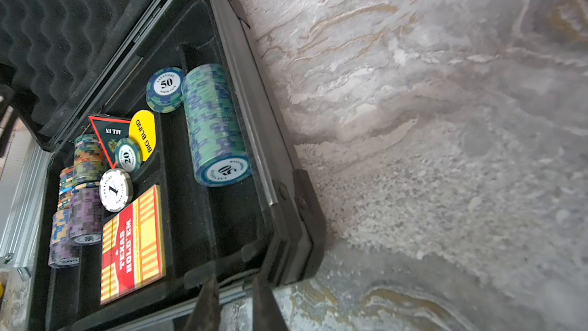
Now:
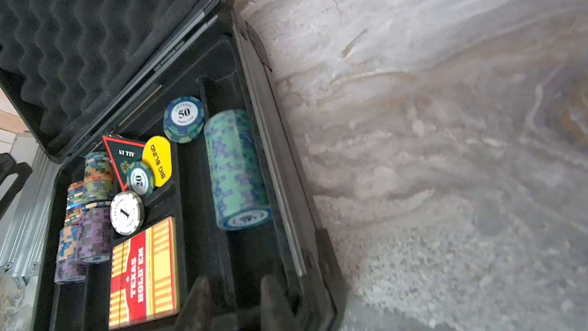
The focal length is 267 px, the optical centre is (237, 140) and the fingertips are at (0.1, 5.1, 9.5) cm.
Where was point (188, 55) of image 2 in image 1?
[165, 22]
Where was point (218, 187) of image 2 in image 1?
[194, 139]
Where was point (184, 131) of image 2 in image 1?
[167, 100]
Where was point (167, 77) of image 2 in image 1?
[147, 48]
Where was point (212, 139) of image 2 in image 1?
[188, 95]
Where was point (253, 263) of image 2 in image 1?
[235, 220]
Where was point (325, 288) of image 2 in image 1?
[301, 221]
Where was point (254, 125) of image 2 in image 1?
[229, 75]
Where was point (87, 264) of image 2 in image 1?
[80, 246]
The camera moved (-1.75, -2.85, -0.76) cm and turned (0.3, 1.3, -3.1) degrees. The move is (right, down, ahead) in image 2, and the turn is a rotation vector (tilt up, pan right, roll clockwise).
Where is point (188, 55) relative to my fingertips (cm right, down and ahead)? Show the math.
In image 1: (165, 22)
Lens distortion: small
Without the rotation = (165, 22) rotated by (-0.3, -1.3, 3.1) degrees = (165, 19)
Disparity in y = 19 - 55 = -36 px
Pixels from centre = 19 - 140 = -121 px
Depth = (focal length · move down - pixels from centre · move ahead) / disparity = (267 · (-2.85) - (-121) · (-0.76)) / (-36) = (-760.95 - 91.96) / (-36) = -852.91 / (-36) = 23.7 cm
Right of the camera ≈ -4.3 cm
Down from the camera ≈ -7.0 cm
Offset = (right, down, depth) - fingertips = (-4.3, -7.0, 23.7) - (0.1, 5.1, 9.5) = (-4.4, -12.1, 14.2) cm
Between the fingers? no
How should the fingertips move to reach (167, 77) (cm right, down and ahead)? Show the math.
In image 1: (147, 48)
Lens distortion: small
Without the rotation = (147, 48) rotated by (-0.3, -1.3, 3.1) degrees = (145, 44)
Disparity in y = 44 - 77 = -33 px
Pixels from centre = 44 - 140 = -96 px
Depth = (focal length · move down - pixels from centre · move ahead) / disparity = (267 · (-2.85) - (-96) · (-0.76)) / (-33) = (-760.95 - 72.96) / (-33) = -833.91 / (-33) = 25.3 cm
Right of the camera ≈ -6.6 cm
Down from the camera ≈ -5.6 cm
Offset = (right, down, depth) - fingertips = (-6.6, -5.6, 25.3) - (0.1, 5.1, 9.5) = (-6.7, -10.7, 15.8) cm
Between the fingers? no
